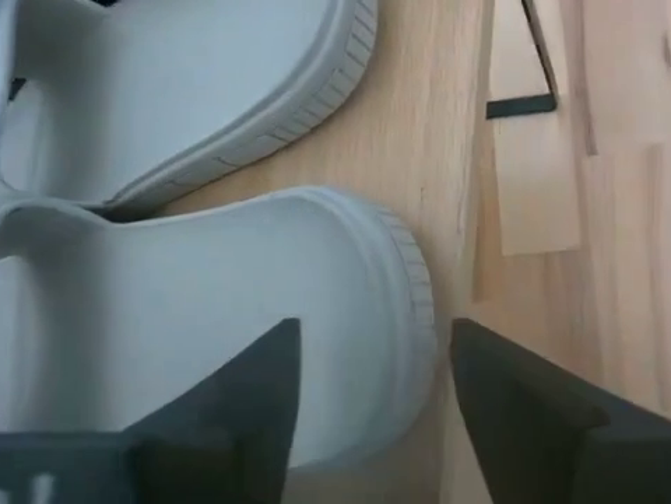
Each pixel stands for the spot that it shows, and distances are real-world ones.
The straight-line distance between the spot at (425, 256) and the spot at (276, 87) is 3in.
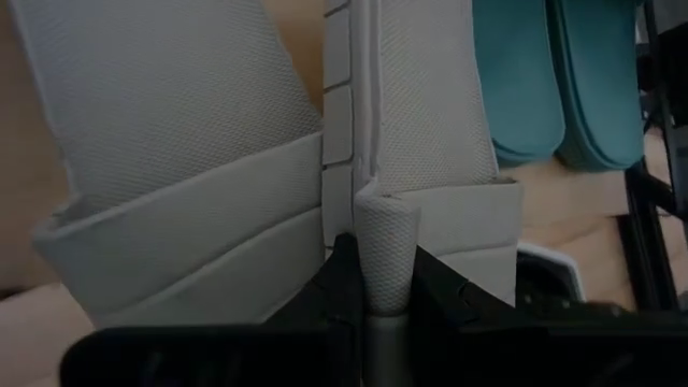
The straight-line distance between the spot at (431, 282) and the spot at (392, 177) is 2in.
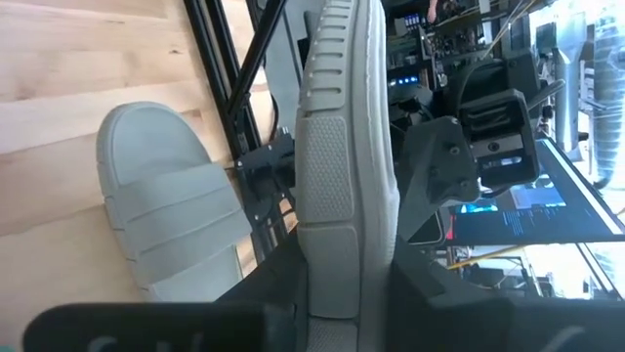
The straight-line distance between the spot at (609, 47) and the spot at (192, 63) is 196in.
